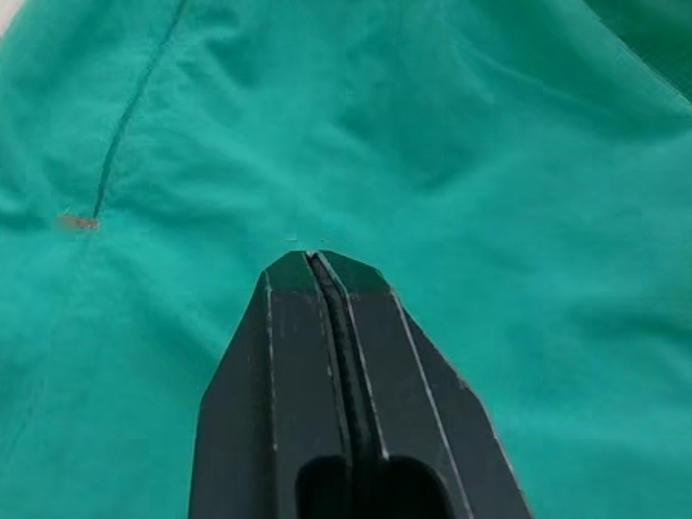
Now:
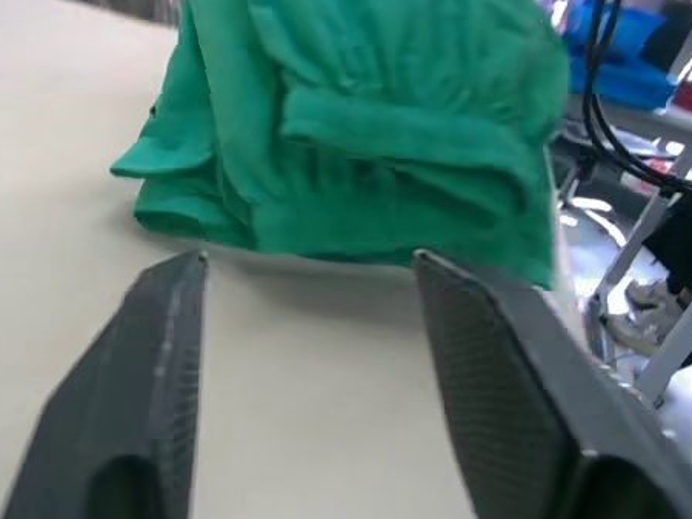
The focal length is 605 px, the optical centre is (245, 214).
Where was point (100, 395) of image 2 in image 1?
on the gripper
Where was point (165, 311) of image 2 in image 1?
on the gripper
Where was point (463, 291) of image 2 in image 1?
on the gripper
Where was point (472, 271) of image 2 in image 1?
on the gripper
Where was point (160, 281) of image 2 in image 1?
on the gripper
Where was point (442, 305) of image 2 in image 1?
on the gripper
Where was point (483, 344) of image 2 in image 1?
on the gripper
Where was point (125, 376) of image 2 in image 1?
on the gripper
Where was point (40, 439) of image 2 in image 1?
on the gripper
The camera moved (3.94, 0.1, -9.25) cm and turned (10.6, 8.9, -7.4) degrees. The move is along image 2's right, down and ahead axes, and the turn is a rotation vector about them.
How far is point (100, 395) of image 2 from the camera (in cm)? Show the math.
Match in image 1: it moves with the camera, so can't triangulate
Depth by eye ≈ 6.3 cm
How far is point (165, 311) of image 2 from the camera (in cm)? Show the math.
Match in image 1: it moves with the camera, so can't triangulate
Depth by eye ≈ 7.4 cm
